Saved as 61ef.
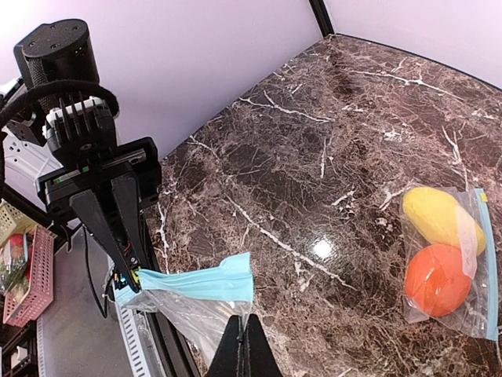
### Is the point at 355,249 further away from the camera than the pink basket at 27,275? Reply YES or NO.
NO

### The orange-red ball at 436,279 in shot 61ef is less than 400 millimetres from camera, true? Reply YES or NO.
YES

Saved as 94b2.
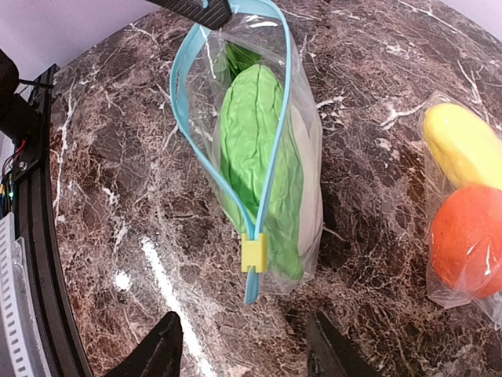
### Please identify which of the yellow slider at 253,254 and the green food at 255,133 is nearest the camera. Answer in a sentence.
The yellow slider is nearer.

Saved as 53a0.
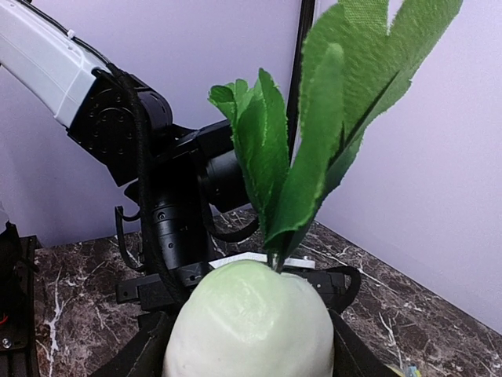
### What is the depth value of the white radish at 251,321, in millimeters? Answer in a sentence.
It's about 63 millimetres away.

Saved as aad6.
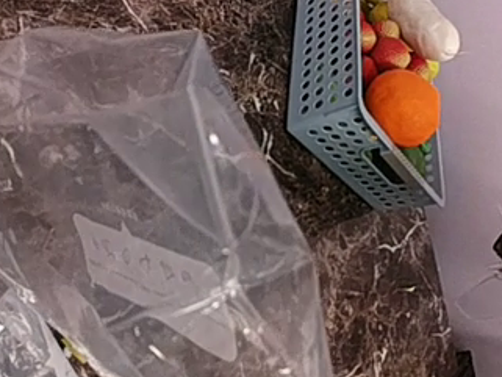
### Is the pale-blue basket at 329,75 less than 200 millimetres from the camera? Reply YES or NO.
NO

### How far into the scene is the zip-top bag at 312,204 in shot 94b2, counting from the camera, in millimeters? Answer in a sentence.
I'd say 132 millimetres.

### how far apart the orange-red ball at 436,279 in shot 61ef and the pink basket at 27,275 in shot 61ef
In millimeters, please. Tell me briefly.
Somewhere around 905 millimetres.

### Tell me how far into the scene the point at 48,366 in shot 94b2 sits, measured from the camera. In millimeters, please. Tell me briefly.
176 millimetres.

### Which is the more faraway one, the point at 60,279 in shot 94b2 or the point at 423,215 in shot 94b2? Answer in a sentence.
The point at 60,279 in shot 94b2 is the more distant one.

